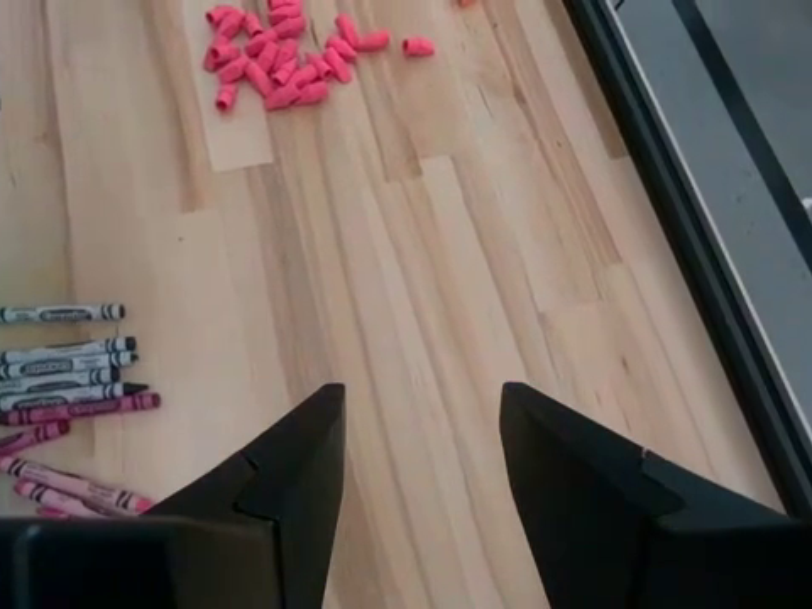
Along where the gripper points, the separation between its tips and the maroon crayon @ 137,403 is 17.5 cm.
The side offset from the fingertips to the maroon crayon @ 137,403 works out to 14.5 cm to the left.
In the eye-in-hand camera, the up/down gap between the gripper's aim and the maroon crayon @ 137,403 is 10.4 cm down.
